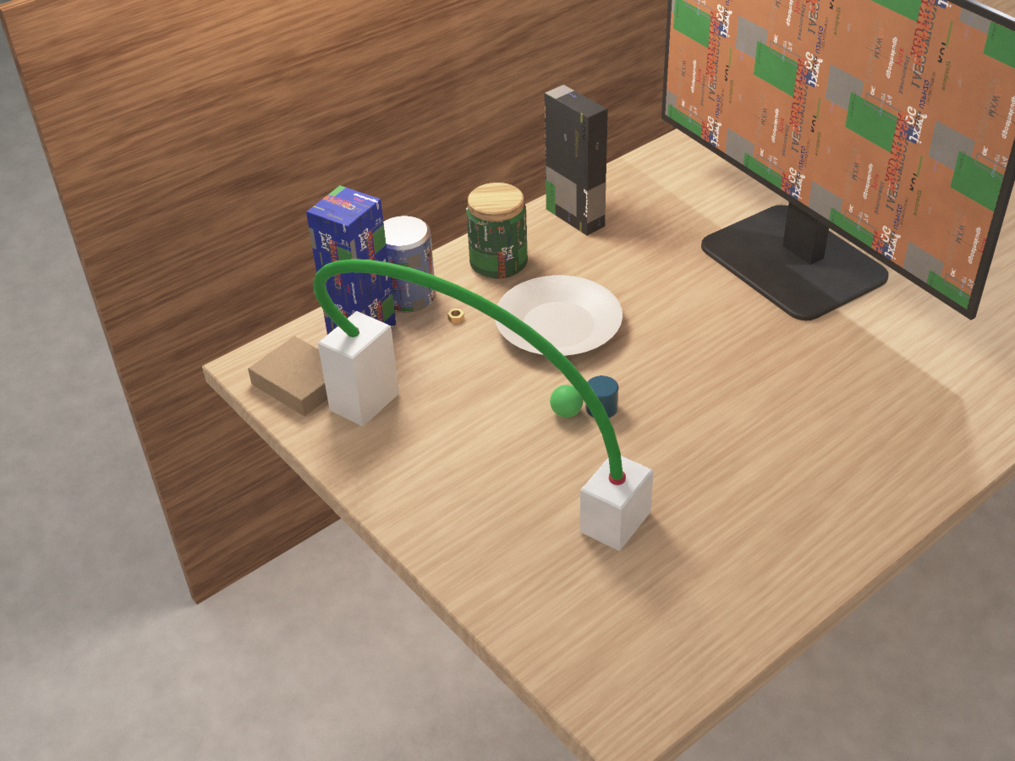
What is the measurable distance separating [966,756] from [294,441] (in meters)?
1.280

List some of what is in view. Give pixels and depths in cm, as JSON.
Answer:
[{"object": "box", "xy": [292, 375], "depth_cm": 151.3}, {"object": "jar", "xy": [496, 230], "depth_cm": 163.0}]

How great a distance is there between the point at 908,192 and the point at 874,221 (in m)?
0.075

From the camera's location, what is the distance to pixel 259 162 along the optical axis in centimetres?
188.6

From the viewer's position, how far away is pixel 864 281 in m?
1.644

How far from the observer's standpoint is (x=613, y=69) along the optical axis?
7.567 feet

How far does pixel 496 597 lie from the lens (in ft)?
4.214

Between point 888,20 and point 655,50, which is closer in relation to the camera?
point 888,20

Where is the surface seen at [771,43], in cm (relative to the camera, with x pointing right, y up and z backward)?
(33.4, 42.6, -155.0)

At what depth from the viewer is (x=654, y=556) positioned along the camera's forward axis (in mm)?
1318

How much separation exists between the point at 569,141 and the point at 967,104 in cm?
54.8

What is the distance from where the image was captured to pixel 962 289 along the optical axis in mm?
1441

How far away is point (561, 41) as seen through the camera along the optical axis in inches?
85.72

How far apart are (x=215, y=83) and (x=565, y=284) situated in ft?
1.943

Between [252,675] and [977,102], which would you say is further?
[252,675]

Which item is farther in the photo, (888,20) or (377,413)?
(377,413)

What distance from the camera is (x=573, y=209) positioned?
1.755 meters

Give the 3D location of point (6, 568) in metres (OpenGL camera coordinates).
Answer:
(-0.978, -0.367, -2.394)
